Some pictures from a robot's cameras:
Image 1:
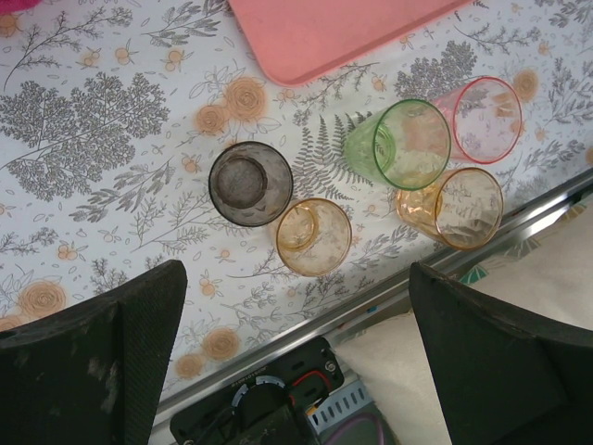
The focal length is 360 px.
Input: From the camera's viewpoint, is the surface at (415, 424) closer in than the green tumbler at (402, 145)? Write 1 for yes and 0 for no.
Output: 1
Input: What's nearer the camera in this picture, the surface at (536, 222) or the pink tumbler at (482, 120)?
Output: pink tumbler at (482, 120)
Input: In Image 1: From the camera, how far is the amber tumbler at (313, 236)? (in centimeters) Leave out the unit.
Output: 38.8
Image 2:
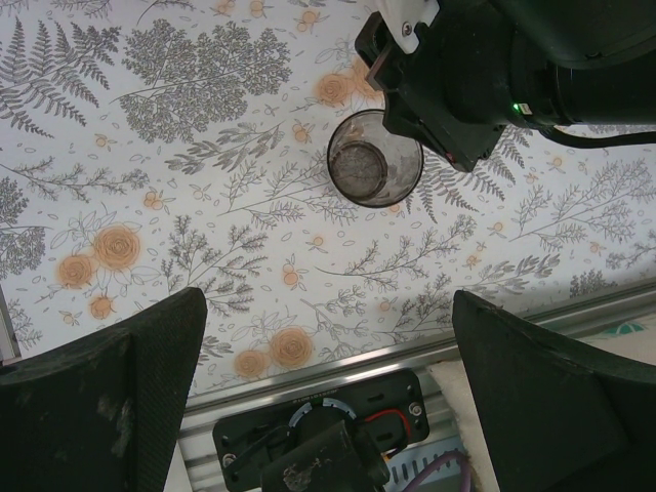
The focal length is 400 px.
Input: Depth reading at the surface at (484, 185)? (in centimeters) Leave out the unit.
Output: 38.9
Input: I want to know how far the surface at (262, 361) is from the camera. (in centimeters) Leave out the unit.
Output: 37.6
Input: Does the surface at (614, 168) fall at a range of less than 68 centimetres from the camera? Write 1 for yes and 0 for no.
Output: 1
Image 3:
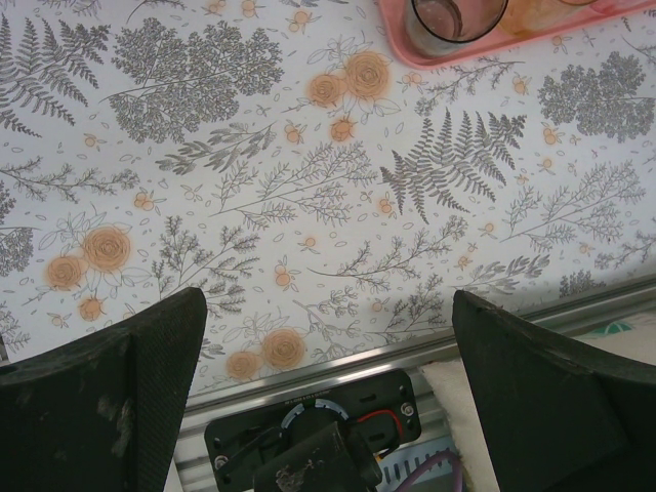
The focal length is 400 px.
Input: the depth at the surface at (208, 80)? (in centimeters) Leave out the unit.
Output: 35.4
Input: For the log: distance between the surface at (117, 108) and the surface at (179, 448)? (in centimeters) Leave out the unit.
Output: 31.1
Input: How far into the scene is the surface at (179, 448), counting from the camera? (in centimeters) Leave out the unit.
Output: 37.0
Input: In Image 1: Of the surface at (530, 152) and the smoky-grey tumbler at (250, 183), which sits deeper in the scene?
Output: surface at (530, 152)
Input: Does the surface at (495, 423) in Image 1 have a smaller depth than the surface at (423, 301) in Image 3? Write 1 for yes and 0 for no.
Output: 1
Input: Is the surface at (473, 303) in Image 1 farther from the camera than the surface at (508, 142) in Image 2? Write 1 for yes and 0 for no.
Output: 0
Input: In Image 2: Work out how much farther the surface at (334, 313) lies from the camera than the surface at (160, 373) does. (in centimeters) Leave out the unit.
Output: 27.5
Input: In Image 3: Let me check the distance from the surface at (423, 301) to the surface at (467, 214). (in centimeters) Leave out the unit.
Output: 9.5
